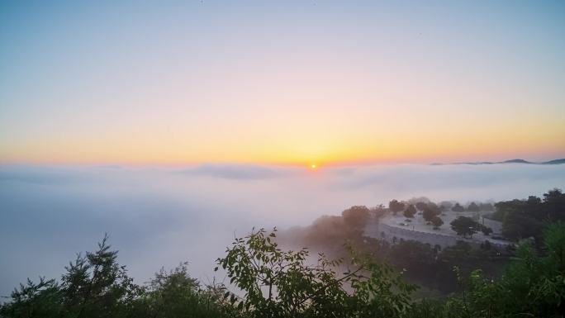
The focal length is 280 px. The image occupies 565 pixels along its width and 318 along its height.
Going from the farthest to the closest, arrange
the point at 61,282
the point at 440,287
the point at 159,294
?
the point at 440,287
the point at 159,294
the point at 61,282

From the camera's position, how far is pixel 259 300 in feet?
16.7

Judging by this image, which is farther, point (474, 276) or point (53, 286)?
point (53, 286)

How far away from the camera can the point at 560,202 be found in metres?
61.2

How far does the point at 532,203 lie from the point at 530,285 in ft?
267

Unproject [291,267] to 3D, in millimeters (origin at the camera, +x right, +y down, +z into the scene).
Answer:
(200, 2283, 5867)

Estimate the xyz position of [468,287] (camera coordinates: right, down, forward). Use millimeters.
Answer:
(4874, 3350, 7277)

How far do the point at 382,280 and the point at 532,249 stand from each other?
3334 mm

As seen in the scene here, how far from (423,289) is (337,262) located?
5740 cm

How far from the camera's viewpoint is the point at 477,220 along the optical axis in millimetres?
77562

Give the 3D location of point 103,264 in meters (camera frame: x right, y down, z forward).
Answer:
(-8.78, 5.19, 13.65)

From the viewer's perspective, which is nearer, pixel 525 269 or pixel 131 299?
pixel 525 269

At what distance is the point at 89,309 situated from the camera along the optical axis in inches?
378

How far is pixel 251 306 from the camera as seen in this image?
5.91 m

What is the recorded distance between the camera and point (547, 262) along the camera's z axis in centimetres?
546

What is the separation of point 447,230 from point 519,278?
8014 cm

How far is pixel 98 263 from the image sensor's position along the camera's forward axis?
13586 mm

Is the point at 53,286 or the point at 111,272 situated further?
the point at 111,272

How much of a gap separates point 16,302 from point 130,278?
790 centimetres

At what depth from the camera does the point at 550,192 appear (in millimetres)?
66562

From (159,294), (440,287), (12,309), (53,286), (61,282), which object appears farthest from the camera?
(440,287)

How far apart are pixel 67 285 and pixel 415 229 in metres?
80.7

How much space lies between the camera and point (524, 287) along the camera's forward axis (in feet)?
17.5
